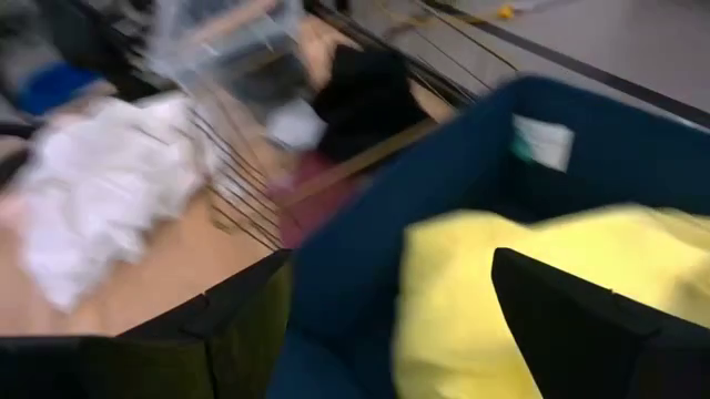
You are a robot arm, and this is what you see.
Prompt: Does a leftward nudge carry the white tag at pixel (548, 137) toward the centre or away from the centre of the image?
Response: Toward the centre

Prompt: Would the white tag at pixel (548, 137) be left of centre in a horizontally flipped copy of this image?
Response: Yes

